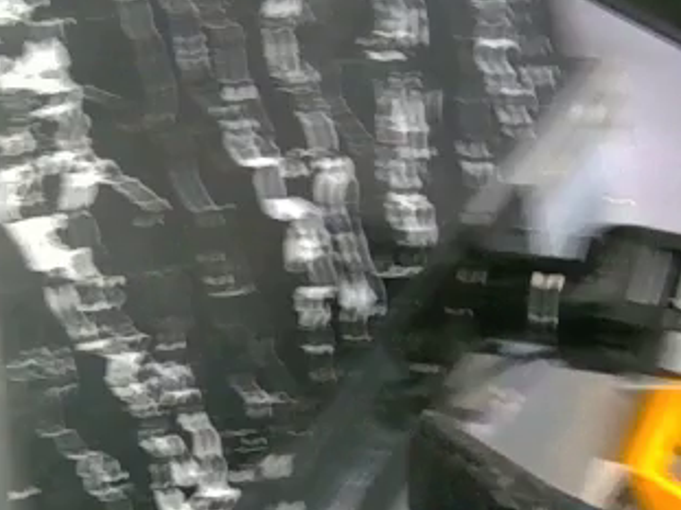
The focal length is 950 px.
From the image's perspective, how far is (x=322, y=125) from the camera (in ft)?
1.70

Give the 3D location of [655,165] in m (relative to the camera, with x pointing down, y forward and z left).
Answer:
(-0.078, 0.892, -0.275)

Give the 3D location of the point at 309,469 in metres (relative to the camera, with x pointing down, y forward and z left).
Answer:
(0.119, 0.523, 0.018)

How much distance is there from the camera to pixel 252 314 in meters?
0.47

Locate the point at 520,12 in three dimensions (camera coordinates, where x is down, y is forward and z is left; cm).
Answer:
(-17.2, 70.7, -12.4)

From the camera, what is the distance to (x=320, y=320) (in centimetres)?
52.4

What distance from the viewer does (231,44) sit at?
453mm

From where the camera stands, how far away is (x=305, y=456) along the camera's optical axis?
0.52m

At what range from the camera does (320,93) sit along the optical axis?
51.6 cm

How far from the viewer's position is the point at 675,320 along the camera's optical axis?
569mm

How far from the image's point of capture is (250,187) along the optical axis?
1.537 feet

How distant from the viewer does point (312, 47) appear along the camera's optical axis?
50.7cm
